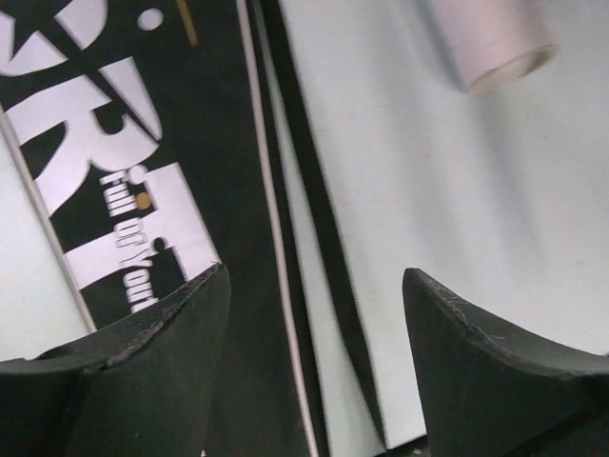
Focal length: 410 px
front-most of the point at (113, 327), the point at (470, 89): The point at (113, 327)
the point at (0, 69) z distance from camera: 0.308 m
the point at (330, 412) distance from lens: 0.301 m
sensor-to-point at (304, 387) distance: 0.271 m
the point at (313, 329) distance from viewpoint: 0.306 m
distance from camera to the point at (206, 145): 0.296 m
